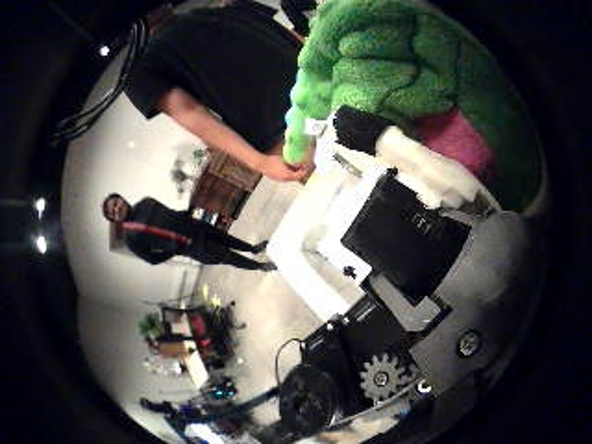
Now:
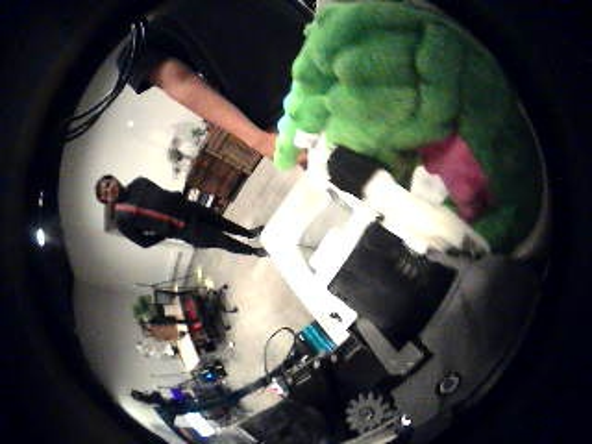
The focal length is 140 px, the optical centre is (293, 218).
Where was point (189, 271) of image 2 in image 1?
[195, 288]
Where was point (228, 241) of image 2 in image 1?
[234, 257]
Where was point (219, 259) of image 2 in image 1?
[225, 276]
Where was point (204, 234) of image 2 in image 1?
[210, 250]
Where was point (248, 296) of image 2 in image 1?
[256, 312]
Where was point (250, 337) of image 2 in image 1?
[259, 352]
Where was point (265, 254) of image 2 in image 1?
[271, 268]
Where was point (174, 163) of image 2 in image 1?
[178, 184]
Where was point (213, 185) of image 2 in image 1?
[216, 204]
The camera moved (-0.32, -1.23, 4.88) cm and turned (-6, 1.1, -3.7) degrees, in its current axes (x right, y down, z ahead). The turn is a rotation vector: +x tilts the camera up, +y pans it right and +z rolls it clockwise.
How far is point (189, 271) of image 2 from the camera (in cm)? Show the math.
In image 1: (195, 288)
Lens distortion: too large to triangulate
Estimated depth ≈ 293.5 cm
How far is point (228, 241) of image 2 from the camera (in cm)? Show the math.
In image 1: (234, 257)
Lens distortion: small
With the camera's turn undone = (234, 257) rotated by (6, -1.1, 3.7) degrees = (230, 238)
Disparity in y = 238 − 241 = -3 px, too small to triangulate
Estimated depth ≈ 118.6 cm
